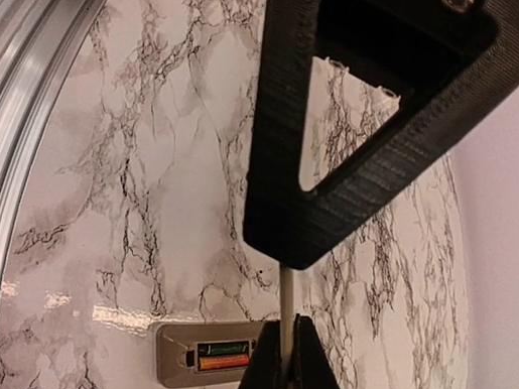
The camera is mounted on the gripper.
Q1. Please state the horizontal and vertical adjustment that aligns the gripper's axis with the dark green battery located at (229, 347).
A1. 4.0 centimetres left, 14.7 centimetres down.

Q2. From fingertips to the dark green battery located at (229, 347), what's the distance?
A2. 17.5 centimetres.

